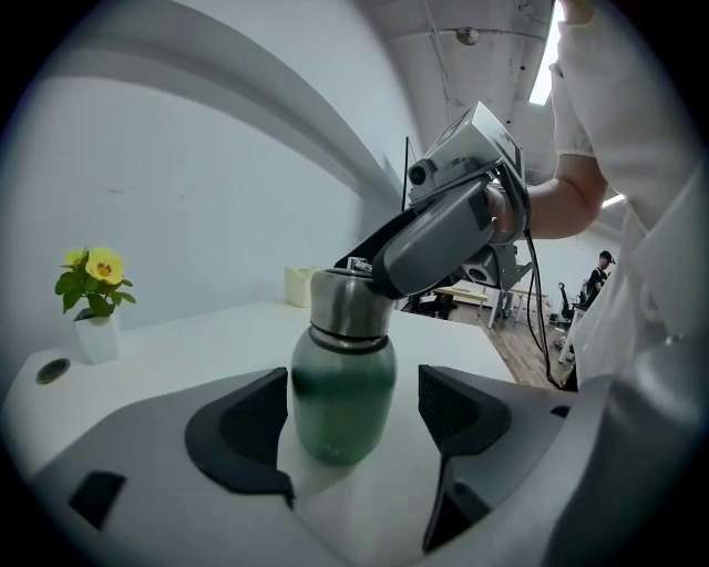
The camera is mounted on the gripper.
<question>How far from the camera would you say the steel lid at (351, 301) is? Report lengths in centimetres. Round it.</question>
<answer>10 centimetres</answer>
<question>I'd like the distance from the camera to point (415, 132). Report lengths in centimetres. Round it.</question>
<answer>186 centimetres</answer>
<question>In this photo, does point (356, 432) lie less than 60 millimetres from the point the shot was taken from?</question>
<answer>no</answer>
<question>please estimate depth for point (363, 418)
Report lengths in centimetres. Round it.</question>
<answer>10 centimetres</answer>
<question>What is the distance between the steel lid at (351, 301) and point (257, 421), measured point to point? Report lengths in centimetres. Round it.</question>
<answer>9 centimetres</answer>
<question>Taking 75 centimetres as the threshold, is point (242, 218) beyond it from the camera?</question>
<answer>no</answer>
